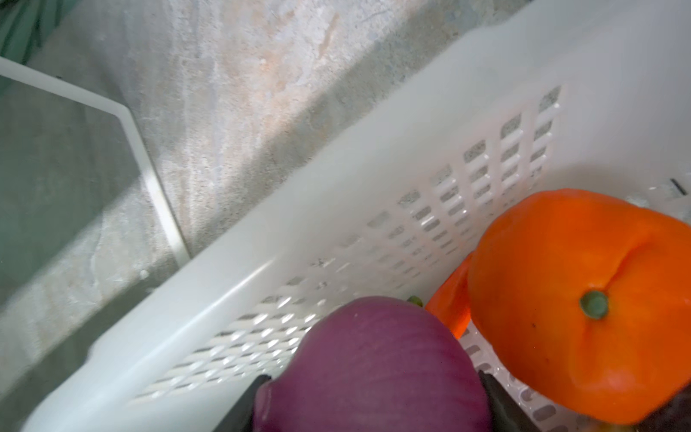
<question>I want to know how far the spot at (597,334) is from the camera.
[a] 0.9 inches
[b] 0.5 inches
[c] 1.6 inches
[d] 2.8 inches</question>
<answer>[d]</answer>
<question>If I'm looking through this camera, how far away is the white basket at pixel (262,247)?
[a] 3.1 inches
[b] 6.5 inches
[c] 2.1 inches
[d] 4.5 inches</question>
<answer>[a]</answer>
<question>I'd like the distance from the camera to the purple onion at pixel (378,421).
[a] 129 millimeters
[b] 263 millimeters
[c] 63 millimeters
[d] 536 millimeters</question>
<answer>[c]</answer>
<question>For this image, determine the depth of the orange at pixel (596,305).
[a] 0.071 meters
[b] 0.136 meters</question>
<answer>[a]</answer>
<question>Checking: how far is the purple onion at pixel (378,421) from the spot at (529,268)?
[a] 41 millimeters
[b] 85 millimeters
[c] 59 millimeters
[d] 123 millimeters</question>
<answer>[c]</answer>
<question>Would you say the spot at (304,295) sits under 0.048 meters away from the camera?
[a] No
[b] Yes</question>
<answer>[a]</answer>
